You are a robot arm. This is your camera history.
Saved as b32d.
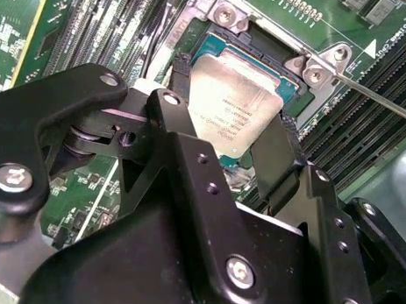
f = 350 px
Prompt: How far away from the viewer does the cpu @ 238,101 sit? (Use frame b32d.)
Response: Approx. 0.147 m

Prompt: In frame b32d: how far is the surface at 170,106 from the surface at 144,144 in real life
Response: Approx. 0.014 m

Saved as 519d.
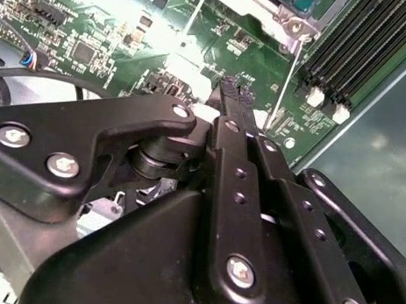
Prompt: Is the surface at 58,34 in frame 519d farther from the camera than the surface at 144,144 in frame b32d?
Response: Yes

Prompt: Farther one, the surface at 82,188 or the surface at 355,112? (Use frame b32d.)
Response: The surface at 82,188

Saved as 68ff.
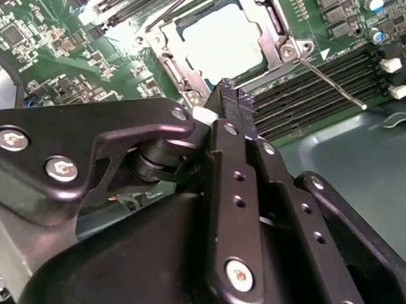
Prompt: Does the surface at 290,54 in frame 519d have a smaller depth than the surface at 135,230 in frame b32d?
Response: No

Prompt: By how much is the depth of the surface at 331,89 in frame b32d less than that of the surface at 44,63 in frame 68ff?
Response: 0.083 m

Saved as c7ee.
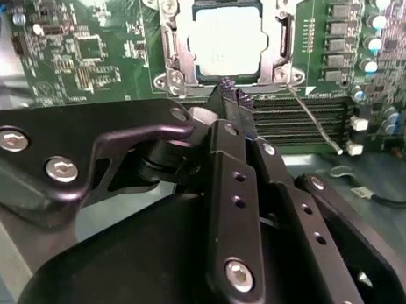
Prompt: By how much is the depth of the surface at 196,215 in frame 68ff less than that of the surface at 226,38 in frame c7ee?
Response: 0.129 m

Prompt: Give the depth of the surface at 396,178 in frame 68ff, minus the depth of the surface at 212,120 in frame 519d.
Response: 0.057 m

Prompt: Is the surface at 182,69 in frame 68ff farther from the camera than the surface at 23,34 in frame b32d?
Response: Yes

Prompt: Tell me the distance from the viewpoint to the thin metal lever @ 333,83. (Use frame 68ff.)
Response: Approx. 0.227 m

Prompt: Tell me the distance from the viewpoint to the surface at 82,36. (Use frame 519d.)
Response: Approx. 0.206 m

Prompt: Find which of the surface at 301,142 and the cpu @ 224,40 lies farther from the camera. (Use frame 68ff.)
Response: The surface at 301,142

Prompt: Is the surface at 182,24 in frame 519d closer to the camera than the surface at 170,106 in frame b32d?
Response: No

